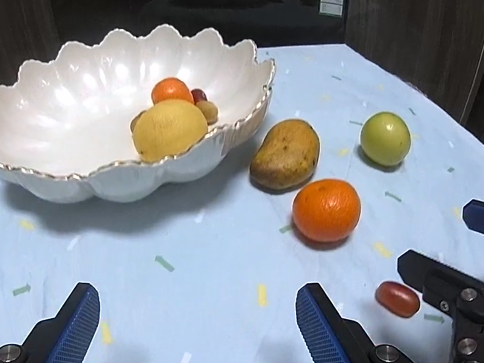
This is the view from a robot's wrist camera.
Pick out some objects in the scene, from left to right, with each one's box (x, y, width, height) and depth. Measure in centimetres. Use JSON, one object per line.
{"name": "yellow round fruit", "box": [132, 99, 76, 63], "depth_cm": 23.4}
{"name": "orange tangerine", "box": [151, 77, 44, 27], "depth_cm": 29.0}
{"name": "orange tangerine", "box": [292, 179, 69, 64], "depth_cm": 19.7}
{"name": "green round fruit", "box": [360, 111, 51, 56], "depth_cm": 24.5}

